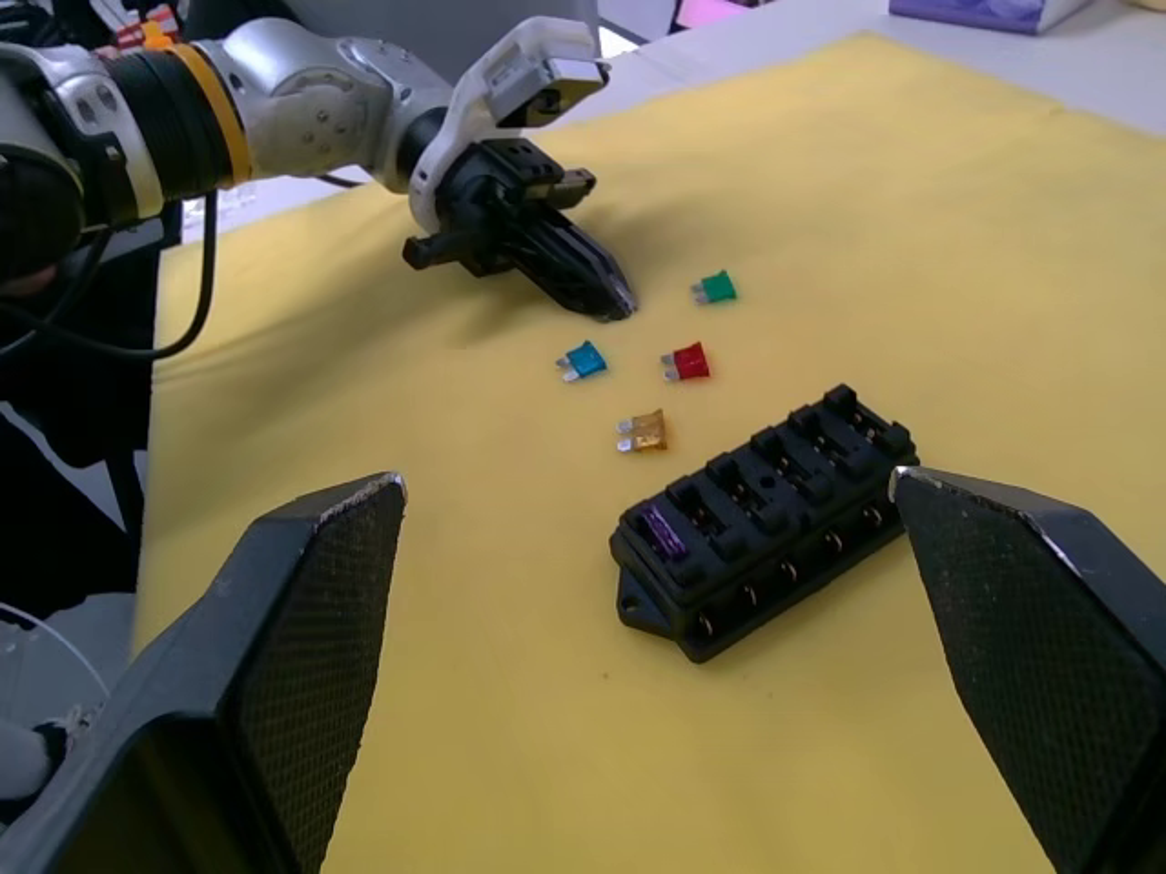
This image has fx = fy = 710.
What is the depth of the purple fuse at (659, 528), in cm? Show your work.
Real size ~ 1.7 cm
Edges: (647, 510), (679, 557)
Size in pixels = sqrt((679 - 647)**2 + (557 - 510)**2) = 57 px
Distance = focal length * real size / size in pixels = 710 * 1.7 / 57 = 21.2 cm
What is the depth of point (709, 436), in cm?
26.2
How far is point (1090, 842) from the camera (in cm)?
6.5
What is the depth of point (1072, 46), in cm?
45.2
